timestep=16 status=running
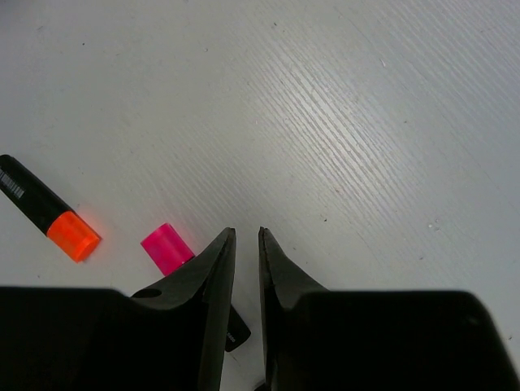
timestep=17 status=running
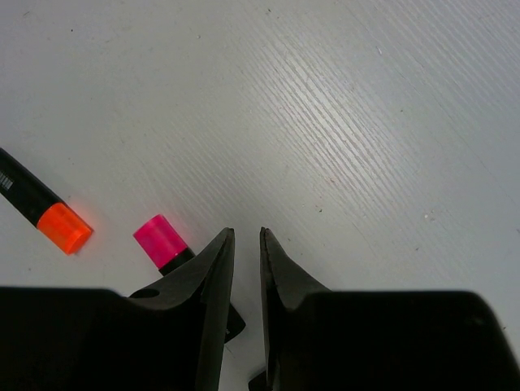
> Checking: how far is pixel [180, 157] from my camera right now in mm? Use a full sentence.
Seen from the camera, pixel [180, 157] lies at a depth of 239 mm.
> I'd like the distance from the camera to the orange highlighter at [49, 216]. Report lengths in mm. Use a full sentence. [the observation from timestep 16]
Relative to the camera, the orange highlighter at [49, 216] sits at a depth of 242 mm.
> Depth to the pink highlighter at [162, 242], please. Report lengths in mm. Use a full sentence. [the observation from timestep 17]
The pink highlighter at [162, 242] has a depth from the camera of 228 mm.
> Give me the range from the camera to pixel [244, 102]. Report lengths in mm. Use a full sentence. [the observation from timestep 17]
The estimated depth of pixel [244, 102] from the camera is 232 mm.
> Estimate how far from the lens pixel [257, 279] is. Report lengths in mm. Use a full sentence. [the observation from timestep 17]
Pixel [257, 279] lies at roughly 239 mm from the camera.
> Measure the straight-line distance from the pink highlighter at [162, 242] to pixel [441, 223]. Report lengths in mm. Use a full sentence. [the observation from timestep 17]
The Euclidean distance from the pink highlighter at [162, 242] to pixel [441, 223] measures 198 mm.
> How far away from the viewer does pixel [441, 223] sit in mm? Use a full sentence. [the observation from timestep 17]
Pixel [441, 223] has a depth from the camera of 222 mm.
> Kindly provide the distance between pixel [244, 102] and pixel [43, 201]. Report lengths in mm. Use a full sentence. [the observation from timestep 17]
A string stretched from pixel [244, 102] to pixel [43, 201] would measure 168 mm.
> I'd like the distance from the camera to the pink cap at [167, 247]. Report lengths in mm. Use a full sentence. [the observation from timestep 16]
Relative to the camera, the pink cap at [167, 247] sits at a depth of 232 mm.
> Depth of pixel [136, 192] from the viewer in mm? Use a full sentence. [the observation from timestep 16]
Pixel [136, 192] has a depth from the camera of 249 mm.
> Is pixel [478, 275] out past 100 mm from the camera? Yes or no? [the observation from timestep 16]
Yes
